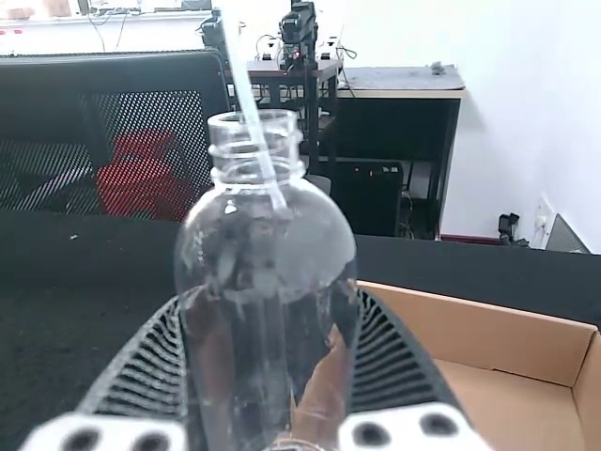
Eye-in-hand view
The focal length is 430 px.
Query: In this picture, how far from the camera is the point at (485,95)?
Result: 156.3 centimetres
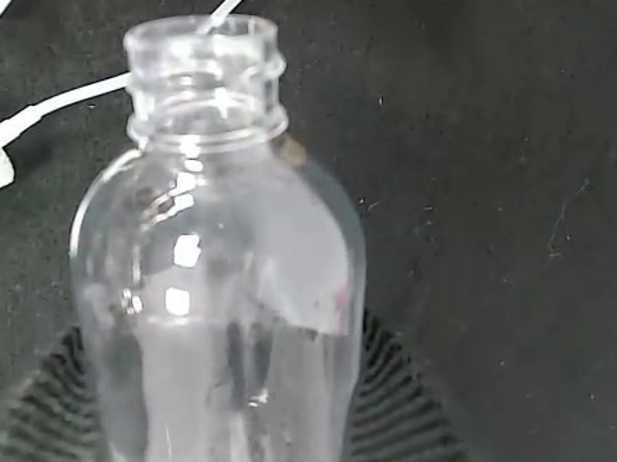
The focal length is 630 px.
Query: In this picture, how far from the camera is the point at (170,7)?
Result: 18.0 centimetres
